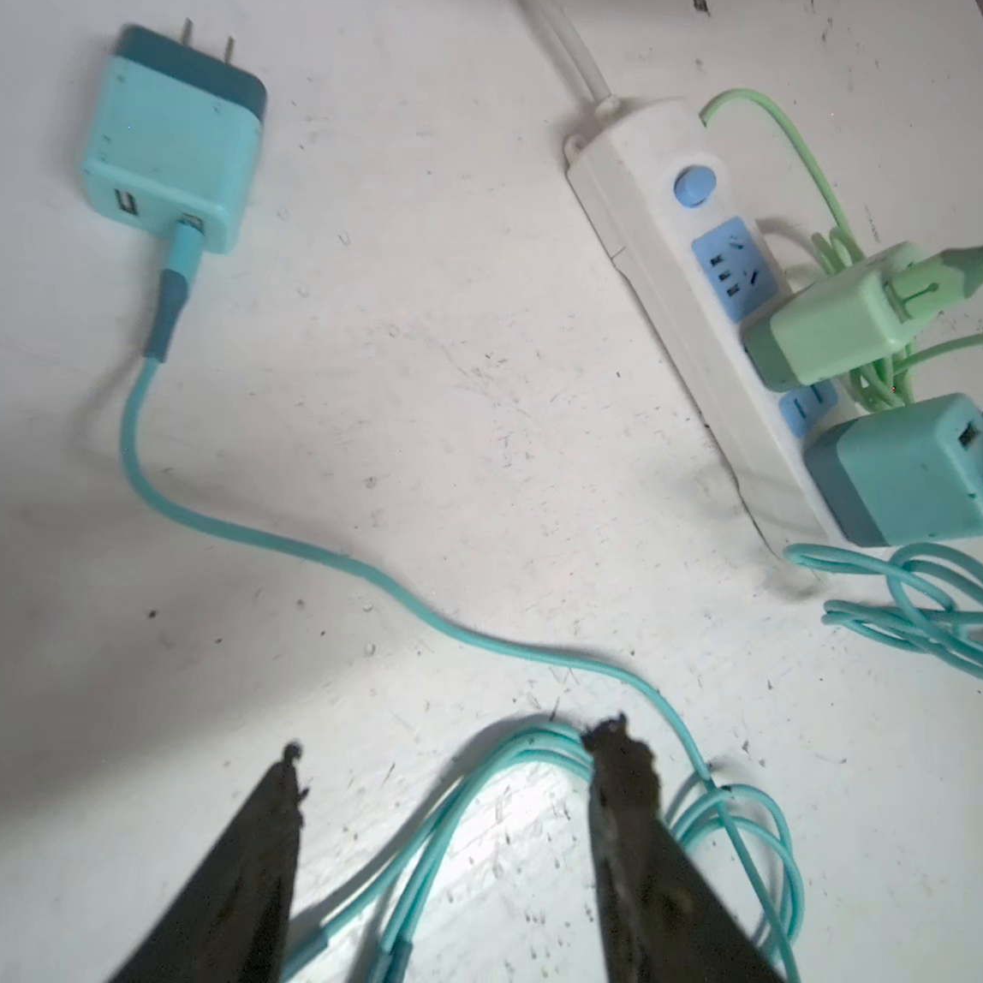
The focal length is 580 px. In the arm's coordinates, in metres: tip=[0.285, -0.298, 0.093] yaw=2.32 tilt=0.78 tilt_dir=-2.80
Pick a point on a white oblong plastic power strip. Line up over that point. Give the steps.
White oblong plastic power strip: pixel (654, 187)
Where the gripper would land: (328, 710)
Offset right in the picture ≈ 0.109 m
Offset up in the picture ≈ 0.172 m
Picture right, in the arm's axes = (cos(yaw), sin(yaw)) = (cos(2.32), sin(2.32)) = (-0.681, 0.732)
Picture up, in the arm's axes = (-sin(yaw), cos(yaw)) = (-0.732, -0.681)
Move = offset right · picture right + offset up · picture up = 0.109 · (-0.681, 0.732) + 0.172 · (-0.732, -0.681) = (-0.200, -0.037) m
Goal = tip + move = (0.285, -0.298) + (-0.200, -0.037) = (0.085, -0.335) m
Distance to move = √((-0.200)² + (-0.037)²) = 0.203 m
Already lined up (within 0.02 m)? 0.203 ≥ 0.02, so no
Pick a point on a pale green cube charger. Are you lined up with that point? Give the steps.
Pale green cube charger: pixel (840, 324)
Where the gripper would land: (328, 710)
Offset right in the picture ≈ 0.150 m
Offset up in the picture ≈ 0.111 m
Picture right, in the arm's axes = (cos(yaw), sin(yaw)) = (cos(2.32), sin(2.32)) = (-0.681, 0.732)
Picture up, in the arm's axes = (-sin(yaw), cos(yaw)) = (-0.732, -0.681)
Move = offset right · picture right + offset up · picture up = 0.150 · (-0.681, 0.732) + 0.111 · (-0.732, -0.681) = (-0.183, 0.034) m
Goal = tip + move = (0.285, -0.298) + (-0.183, 0.034) = (0.102, -0.264) m
Distance to move = √((-0.183)² + 0.034²) = 0.186 m
Lined up (within 0.02 m)? 0.186 ≥ 0.02, so no
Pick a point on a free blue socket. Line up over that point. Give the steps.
Free blue socket: pixel (729, 262)
Where the gripper would land: (328, 710)
Offset right in the picture ≈ 0.143 m
Offset up in the picture ≈ 0.150 m
Picture right, in the arm's axes = (cos(yaw), sin(yaw)) = (cos(2.32), sin(2.32)) = (-0.681, 0.732)
Picture up, in the arm's axes = (-sin(yaw), cos(yaw)) = (-0.732, -0.681)
Move = offset right · picture right + offset up · picture up = 0.143 · (-0.681, 0.732) + 0.150 · (-0.732, -0.681) = (-0.207, 0.003) m
Goal = tip + move = (0.285, -0.298) + (-0.207, 0.003) = (0.078, -0.295) m
Distance to move = √((-0.207)² + 0.003²) = 0.207 m
Already lined up (within 0.02 m)? 0.207 ≥ 0.02, so no
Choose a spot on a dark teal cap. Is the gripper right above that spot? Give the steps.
Dark teal cap: pixel (193, 68)
Where the gripper would land: (328, 710)
Offset right in the picture ≈ -0.052 m
Offset up in the picture ≈ 0.167 m
Picture right, in the arm's axes = (cos(yaw), sin(yaw)) = (cos(2.32), sin(2.32)) = (-0.681, 0.732)
Picture up, in the arm's axes = (-sin(yaw), cos(yaw)) = (-0.732, -0.681)
Move = offset right · picture right + offset up · picture up = -0.052 · (-0.681, 0.732) + 0.167 · (-0.732, -0.681) = (-0.087, -0.152) m
Goal = tip + move = (0.285, -0.298) + (-0.087, -0.152) = (0.198, -0.450) m
Distance to move = √((-0.087)² + (-0.152)²) = 0.175 m
Lined up (within 0.02 m)? 0.175 ≥ 0.02, so no
